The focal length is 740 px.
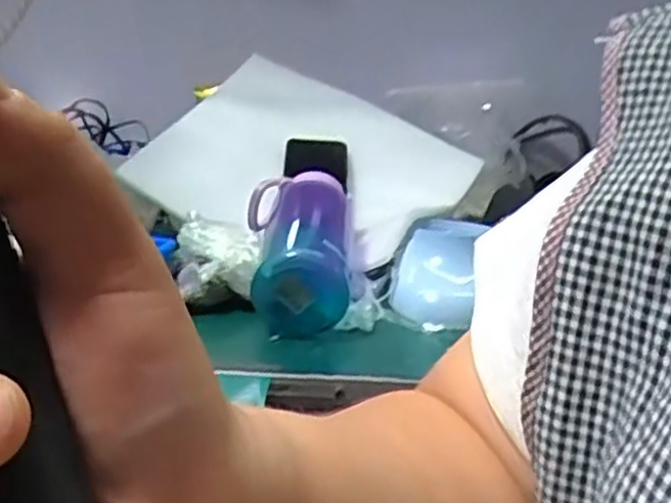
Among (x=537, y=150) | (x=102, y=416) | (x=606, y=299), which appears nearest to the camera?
(x=102, y=416)

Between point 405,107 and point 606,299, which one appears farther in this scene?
point 405,107

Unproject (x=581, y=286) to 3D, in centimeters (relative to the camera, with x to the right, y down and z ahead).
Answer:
(8.1, 1.2, 24.6)

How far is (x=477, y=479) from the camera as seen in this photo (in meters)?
0.267

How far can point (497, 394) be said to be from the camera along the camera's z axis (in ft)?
0.937

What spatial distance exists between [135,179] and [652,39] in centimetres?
71.4

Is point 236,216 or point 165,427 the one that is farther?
point 236,216

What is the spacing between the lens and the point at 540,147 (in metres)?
1.086

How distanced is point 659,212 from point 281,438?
13.6 centimetres

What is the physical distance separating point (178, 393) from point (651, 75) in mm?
206

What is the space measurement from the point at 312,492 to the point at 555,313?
0.361 feet

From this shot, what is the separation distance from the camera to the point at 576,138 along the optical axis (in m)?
1.094

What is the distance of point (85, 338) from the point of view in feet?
0.482

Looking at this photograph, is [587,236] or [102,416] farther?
[587,236]

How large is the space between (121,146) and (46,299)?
43.47 inches

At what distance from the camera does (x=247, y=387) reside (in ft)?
1.907

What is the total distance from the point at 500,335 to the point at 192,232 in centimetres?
48.9

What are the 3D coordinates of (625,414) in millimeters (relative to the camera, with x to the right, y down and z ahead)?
(92, 52, 239)

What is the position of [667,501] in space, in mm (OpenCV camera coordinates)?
(87, 66, 198)

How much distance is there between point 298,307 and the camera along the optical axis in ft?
2.109

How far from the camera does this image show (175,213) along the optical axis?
0.989 m

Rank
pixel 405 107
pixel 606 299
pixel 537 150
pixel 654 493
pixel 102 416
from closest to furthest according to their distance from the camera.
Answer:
pixel 102 416 < pixel 654 493 < pixel 606 299 < pixel 405 107 < pixel 537 150

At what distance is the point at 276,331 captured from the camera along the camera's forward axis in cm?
65.7
